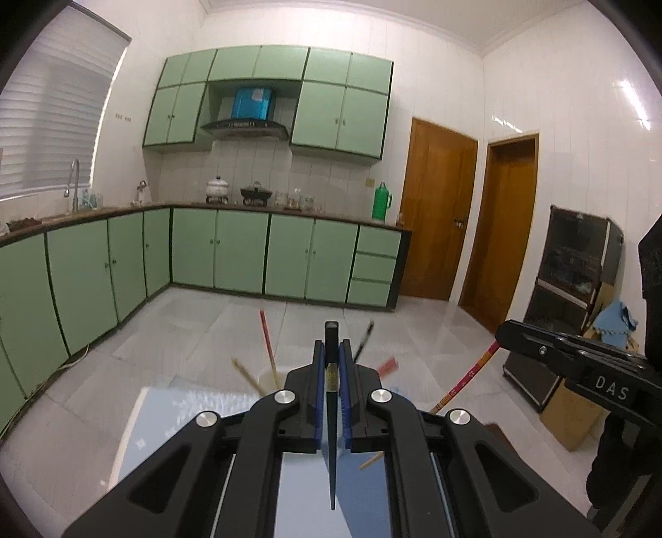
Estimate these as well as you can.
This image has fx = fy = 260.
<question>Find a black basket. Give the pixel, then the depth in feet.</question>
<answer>I'd need a view that shows the black basket, and this one doesn't.</answer>
<question>Range to the wooden door @ (x=436, y=209)? Round it.</question>
<answer>about 8 ft</answer>
<question>Where in the image do you see the range hood, and how far from the camera (in feet)?</question>
<answer>(x=245, y=126), 6 ft</answer>
<question>distance from camera to point (x=409, y=328)? Round it.</question>
<answer>about 7 ft</answer>
